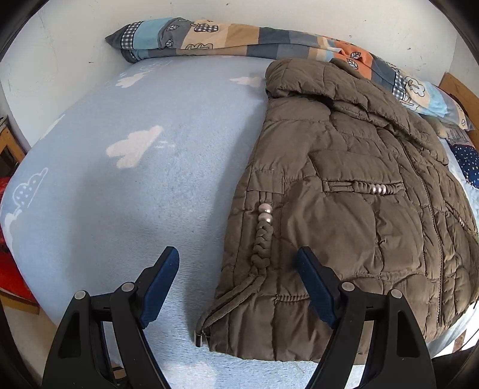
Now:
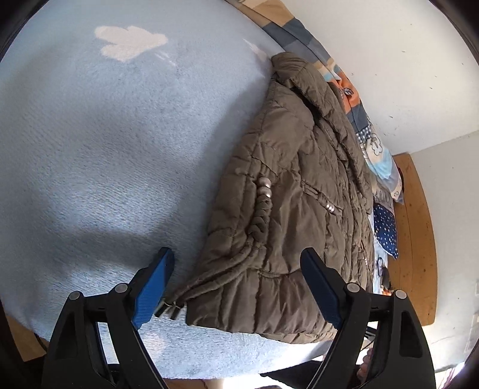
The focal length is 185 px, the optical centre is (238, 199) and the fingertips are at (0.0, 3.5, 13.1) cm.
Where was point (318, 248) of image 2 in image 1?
[361, 247]
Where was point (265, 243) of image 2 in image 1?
[276, 266]
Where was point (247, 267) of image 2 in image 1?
[251, 296]
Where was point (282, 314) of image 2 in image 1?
[314, 341]
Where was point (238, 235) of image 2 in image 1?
[238, 268]
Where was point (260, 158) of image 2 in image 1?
[255, 187]
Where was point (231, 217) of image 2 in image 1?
[232, 254]
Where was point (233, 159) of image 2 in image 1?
[231, 201]
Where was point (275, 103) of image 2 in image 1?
[269, 122]
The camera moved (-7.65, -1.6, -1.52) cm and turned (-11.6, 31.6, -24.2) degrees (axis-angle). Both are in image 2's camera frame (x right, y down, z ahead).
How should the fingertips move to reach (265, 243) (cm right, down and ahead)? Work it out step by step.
Match in image 1: (276, 266)
Lens distortion: small
Corrected for the turn = (276, 266) rotated by (11.6, -31.6, 24.2) degrees = (150, 217)
Disparity in x = 150 − 265 = -115 px
Pixels from centre = 150 − 238 = -88 px
Depth = (focal length × move right − pixels from centre × move ahead) ÷ disparity = (185 × (-7.65) − (-88) × (-1.52)) ÷ (-115) = (-1415.25 − 133.76) ÷ (-115) = -1549.01 ÷ (-115) = 13.5 cm
Right of the camera ≈ 2.1 cm
Down from the camera ≈ 3.3 cm
From the fingertips = (right, down, depth) − fingertips = (2.1, 3.3, 13.5) − (0.0, 3.5, 13.1) = (2.1, -0.2, 0.4) cm
Would closing now pinch that exact spot? maybe
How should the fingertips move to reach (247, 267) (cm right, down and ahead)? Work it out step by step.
Match in image 1: (251, 296)
Lens distortion: significant, but it mostly cancels in the depth
Corrected for the turn = (251, 296) rotated by (11.6, -31.6, 24.2) degrees = (108, 239)
Disparity in x = 108 − 247 = -139 px
Pixels from centre = 108 − 238 = -130 px
Depth = (focal length × move right − pixels from centre × move ahead) ÷ disparity = (185 × (-7.65) − (-130) × (-1.52)) ÷ (-139) = (-1415.25 − 197.6) ÷ (-139) = -1612.85 ÷ (-139) = 11.6 cm
Right of the camera ≈ 0.6 cm
Down from the camera ≈ 4.5 cm
From the fingertips = (right, down, depth) − fingertips = (0.6, 4.5, 11.6) − (0.0, 3.5, 13.1) = (0.6, 1.0, -1.5) cm
Would closing now pinch that exact spot? yes
